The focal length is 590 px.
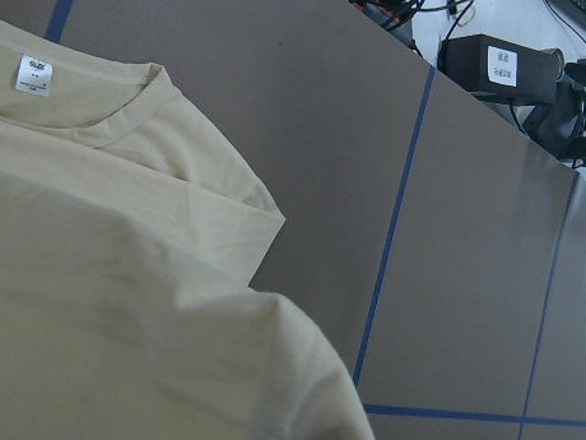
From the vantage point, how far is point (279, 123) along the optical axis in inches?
21.79

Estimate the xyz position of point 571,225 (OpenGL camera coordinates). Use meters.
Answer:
(0.461, -0.009, -0.958)

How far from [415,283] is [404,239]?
0.061 meters

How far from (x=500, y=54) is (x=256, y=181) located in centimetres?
49.9

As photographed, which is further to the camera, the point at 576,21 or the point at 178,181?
the point at 576,21

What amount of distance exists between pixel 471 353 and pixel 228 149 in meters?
0.474

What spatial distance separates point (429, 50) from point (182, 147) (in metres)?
0.485

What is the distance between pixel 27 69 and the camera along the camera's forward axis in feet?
1.345

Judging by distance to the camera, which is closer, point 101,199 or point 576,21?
point 101,199

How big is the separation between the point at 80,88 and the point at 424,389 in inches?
20.93

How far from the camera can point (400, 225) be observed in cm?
67.8

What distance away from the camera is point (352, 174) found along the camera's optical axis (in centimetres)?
62.1

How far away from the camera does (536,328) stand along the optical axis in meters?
0.908

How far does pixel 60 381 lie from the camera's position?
0.242 m

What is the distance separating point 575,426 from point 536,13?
735 mm

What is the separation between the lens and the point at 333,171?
603 mm

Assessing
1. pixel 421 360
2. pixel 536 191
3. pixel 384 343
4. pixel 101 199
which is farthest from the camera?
pixel 536 191

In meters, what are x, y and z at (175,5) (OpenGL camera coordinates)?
(-0.094, 0.171, -0.476)

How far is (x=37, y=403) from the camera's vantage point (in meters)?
0.241

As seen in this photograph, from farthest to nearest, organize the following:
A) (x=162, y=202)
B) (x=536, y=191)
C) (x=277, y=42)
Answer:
(x=536, y=191)
(x=277, y=42)
(x=162, y=202)

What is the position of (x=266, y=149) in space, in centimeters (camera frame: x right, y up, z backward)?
(-2.4, 6.5, -54.8)

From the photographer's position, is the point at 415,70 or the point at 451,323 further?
the point at 451,323

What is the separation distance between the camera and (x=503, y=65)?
0.854m
